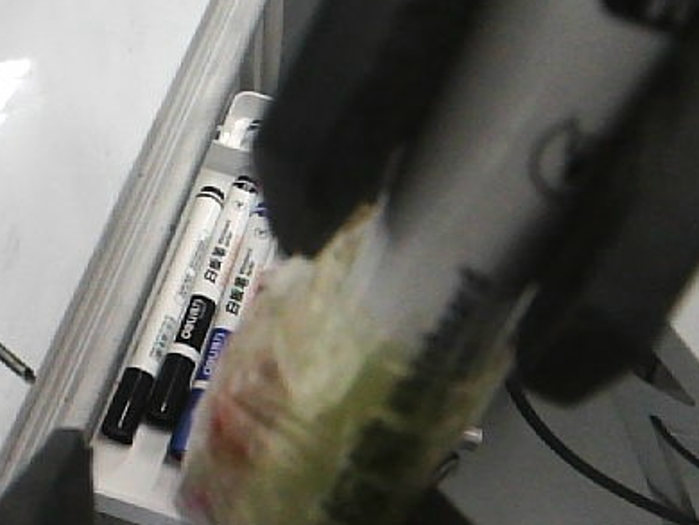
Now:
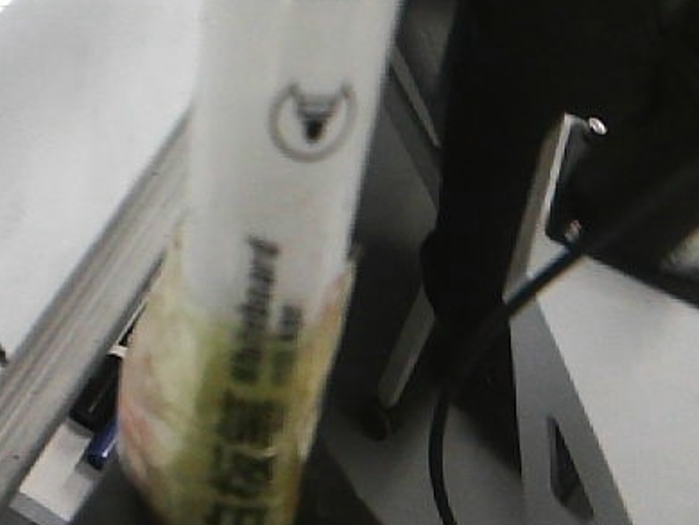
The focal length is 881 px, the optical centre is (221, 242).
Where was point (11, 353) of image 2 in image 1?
[38, 370]
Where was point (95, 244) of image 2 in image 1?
[95, 252]
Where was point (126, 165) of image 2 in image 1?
[108, 172]
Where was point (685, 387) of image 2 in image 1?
out of view
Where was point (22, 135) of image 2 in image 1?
out of view
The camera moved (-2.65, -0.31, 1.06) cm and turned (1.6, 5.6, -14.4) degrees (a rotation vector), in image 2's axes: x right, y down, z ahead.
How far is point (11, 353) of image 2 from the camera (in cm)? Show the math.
In image 1: (38, 370)
Lens distortion: small
Corrected for the turn = (38, 370) rotated by (-1.6, -5.6, 14.4) degrees = (-84, 337)
Shift in x = -84 - 11 = -95 px
Pixels from centre = -84 - 221 = -305 px
Depth = (focal length * move right - pixels from centre * move ahead) / shift = (881 * (-2.65) - (-305) * 1.06) / (-95) = (-2334.65 - (-323.3)) / (-95) = -2011.35 / (-95) = 21.2 cm
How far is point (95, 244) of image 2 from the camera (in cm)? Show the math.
In image 1: (95, 252)
Lens distortion: small
Corrected for the turn = (95, 252) rotated by (-1.6, -5.6, 14.4) degrees = (5, 234)
Shift in x = 5 - 95 = -90 px
Pixels from centre = 5 - 221 = -216 px
Depth = (focal length * move right - pixels from centre * move ahead) / shift = (881 * (-2.65) - (-216) * 1.06) / (-90) = (-2334.65 - (-228.96)) / (-90) = -2105.69 / (-90) = 23.4 cm
